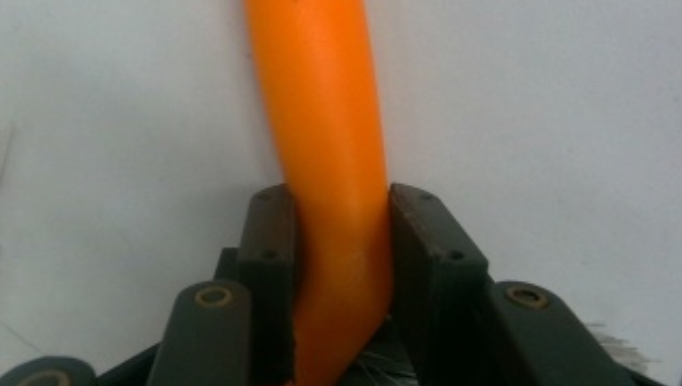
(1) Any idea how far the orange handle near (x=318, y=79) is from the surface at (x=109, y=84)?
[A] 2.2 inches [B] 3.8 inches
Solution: A
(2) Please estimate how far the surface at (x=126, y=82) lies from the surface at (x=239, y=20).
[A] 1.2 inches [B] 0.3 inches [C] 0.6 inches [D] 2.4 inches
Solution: A
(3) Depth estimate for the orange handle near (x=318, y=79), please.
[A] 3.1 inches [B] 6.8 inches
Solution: A
